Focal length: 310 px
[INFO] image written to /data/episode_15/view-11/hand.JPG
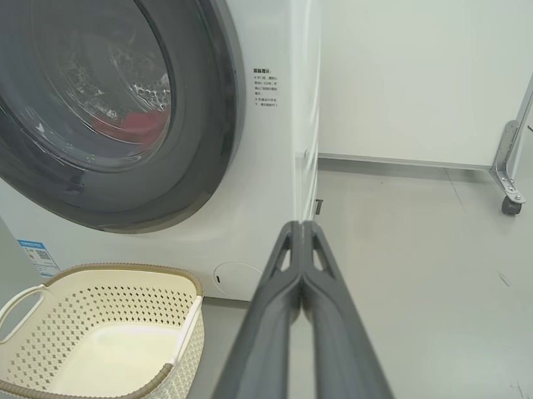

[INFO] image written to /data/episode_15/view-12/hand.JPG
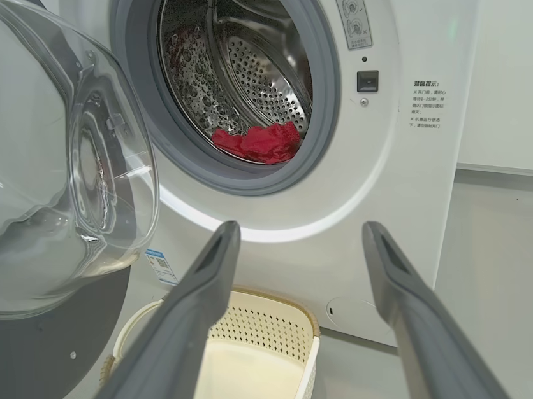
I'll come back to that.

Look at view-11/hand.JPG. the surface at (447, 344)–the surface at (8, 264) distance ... 100 centimetres
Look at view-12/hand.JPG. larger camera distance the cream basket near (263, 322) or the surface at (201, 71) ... The surface at (201, 71)
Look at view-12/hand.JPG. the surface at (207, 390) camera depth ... 50 centimetres
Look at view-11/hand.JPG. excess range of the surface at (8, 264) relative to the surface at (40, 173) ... 27 centimetres
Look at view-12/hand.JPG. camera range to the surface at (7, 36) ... 27 centimetres
